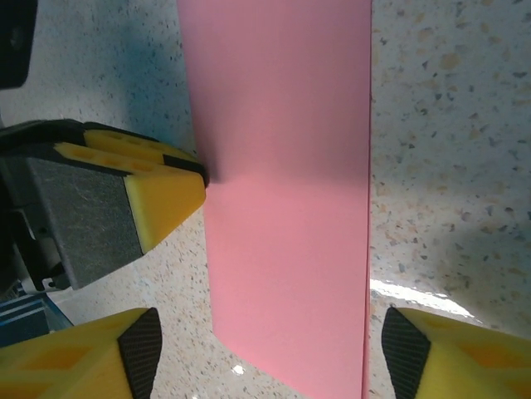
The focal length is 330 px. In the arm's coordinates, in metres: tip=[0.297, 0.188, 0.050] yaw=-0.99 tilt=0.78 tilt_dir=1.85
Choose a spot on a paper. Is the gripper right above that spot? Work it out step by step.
Paper: pixel (279, 68)
Spot straight below the gripper: (349, 272)
Offset right in the image ≈ -0.033 m
Offset up in the image ≈ 0.077 m
Image right, in the arm's axes = (cos(yaw), sin(yaw)) = (cos(-0.99), sin(-0.99)) = (0.549, -0.836)
Image up, in the arm's axes = (-sin(yaw), cos(yaw)) = (0.836, 0.549)
Move = offset right × image right + offset up × image up = -0.033 × (0.549, -0.836) + 0.077 × (0.836, 0.549) = (0.046, 0.070) m
Goal = tip + move = (0.297, 0.188) + (0.046, 0.070) = (0.343, 0.258) m
Length of the move = √(0.046² + 0.070²) = 0.084 m
Lined up (within 0.02 m)? 0.084 ≥ 0.02, so no
